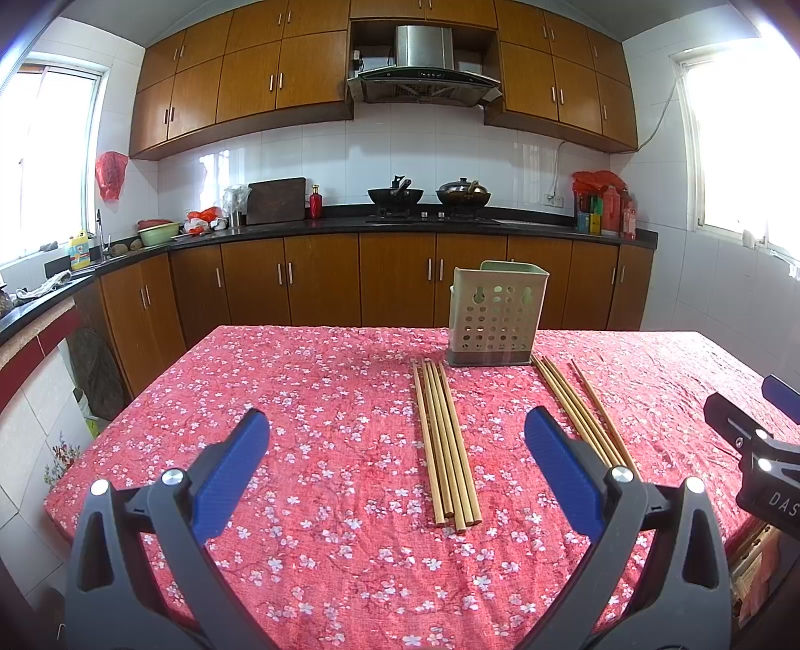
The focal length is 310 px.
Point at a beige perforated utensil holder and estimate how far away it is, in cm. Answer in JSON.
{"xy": [495, 303], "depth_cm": 39.5}
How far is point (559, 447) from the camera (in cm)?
8.2
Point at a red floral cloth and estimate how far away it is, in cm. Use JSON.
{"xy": [331, 547], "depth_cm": 17.8}
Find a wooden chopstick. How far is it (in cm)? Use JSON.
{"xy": [437, 380], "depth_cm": 39.2}
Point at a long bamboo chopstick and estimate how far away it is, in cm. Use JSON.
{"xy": [420, 402], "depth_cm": 34.6}
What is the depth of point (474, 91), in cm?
138.4
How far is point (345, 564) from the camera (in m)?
0.165
